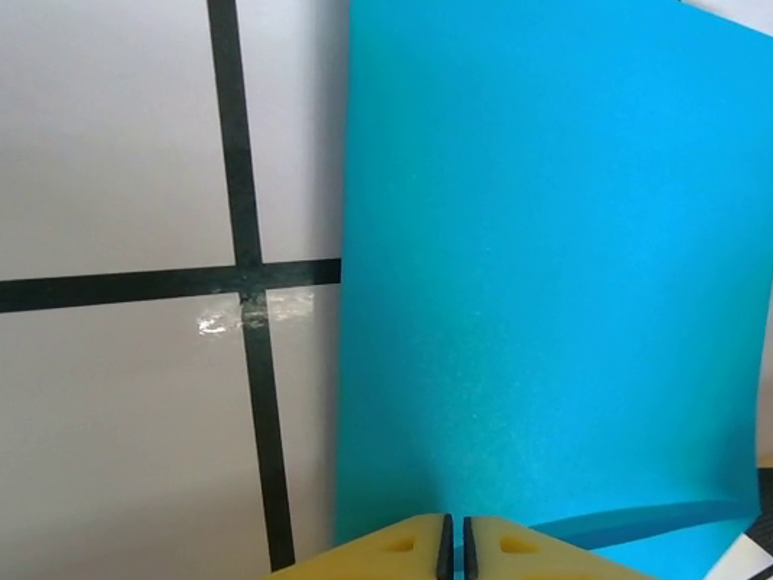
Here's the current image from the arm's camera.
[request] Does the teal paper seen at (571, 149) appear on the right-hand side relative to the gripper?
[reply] yes
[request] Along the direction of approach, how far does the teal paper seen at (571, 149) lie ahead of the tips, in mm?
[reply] 36 mm from the fingertips.
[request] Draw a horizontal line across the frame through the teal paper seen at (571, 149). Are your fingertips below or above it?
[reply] In the frame, the fingertips are below the teal paper seen at (571, 149).
